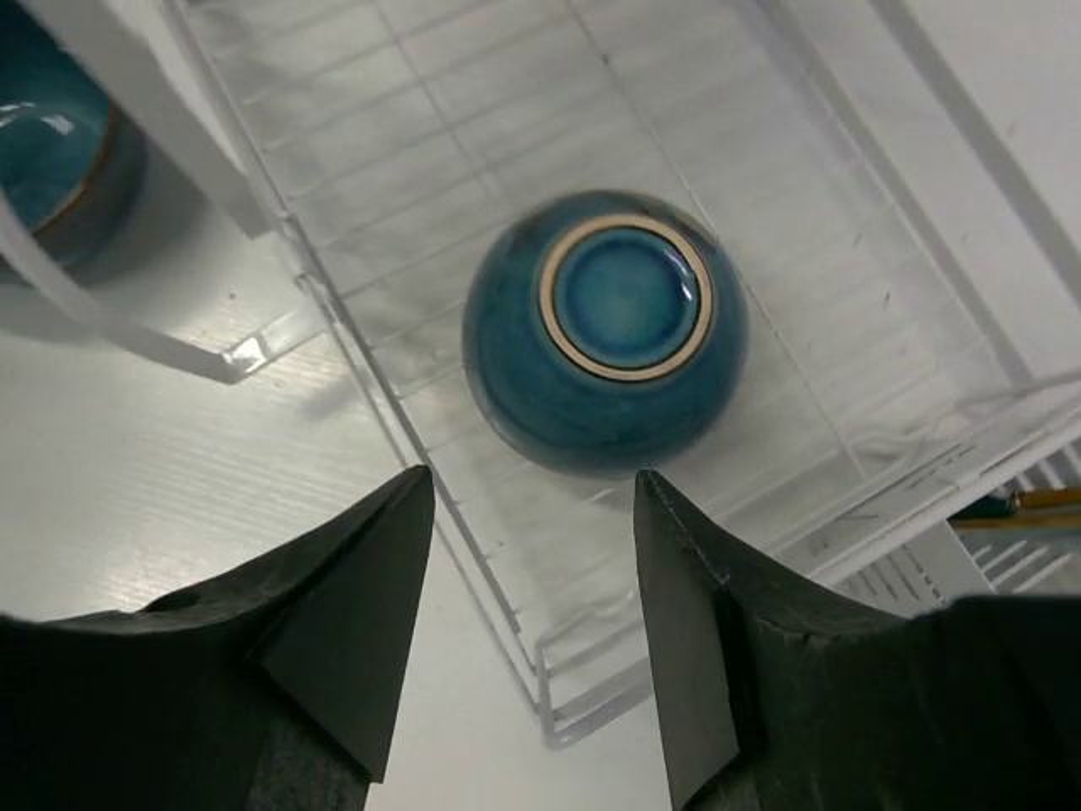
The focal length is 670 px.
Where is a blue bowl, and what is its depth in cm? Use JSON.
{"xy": [605, 328], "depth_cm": 22.2}
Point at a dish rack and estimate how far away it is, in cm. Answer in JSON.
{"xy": [396, 127], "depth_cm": 35.0}
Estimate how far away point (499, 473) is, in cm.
32.7
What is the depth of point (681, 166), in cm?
35.7
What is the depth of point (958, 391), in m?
0.35
